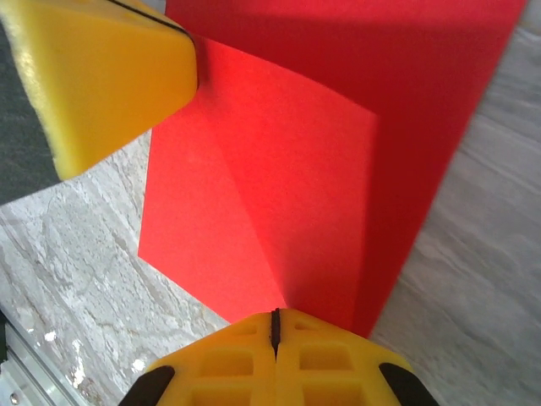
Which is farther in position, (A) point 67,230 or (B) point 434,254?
(A) point 67,230

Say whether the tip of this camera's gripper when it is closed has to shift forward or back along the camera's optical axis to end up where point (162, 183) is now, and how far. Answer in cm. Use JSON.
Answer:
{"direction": "forward", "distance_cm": 2.6}

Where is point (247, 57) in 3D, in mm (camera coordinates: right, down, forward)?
(-7, -40, 89)

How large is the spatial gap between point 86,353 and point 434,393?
18.8 centimetres

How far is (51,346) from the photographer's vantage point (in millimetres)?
219

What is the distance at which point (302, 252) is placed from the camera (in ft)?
0.304

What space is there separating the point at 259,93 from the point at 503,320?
3.12 inches

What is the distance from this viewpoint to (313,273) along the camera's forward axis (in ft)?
0.302

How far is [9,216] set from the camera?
0.213 metres

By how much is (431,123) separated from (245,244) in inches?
2.39

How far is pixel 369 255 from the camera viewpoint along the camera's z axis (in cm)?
8.3

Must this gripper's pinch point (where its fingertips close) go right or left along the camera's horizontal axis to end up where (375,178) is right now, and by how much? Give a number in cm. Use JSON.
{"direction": "right", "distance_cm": 2.4}

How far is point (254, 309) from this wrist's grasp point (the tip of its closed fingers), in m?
0.015

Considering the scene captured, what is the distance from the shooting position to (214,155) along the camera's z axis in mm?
101

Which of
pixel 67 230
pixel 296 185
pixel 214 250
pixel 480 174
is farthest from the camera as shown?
pixel 67 230

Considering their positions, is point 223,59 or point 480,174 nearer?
point 480,174

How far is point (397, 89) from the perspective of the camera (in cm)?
7.2

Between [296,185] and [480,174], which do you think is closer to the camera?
[480,174]

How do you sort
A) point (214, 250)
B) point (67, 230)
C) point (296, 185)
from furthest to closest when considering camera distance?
1. point (67, 230)
2. point (214, 250)
3. point (296, 185)

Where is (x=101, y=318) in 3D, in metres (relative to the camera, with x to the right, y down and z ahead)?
(-0.089, 0.061, 0.172)

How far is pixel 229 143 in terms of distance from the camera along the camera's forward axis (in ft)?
0.317

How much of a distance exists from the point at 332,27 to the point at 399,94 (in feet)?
0.074

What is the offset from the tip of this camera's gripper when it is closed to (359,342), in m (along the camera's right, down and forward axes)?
(0.018, -0.005, -0.022)

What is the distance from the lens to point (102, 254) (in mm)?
158

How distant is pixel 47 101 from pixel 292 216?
0.200 feet

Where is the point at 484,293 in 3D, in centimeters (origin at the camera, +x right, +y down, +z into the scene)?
(4.8, 2.0, 7.3)

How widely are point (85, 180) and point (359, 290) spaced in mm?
133
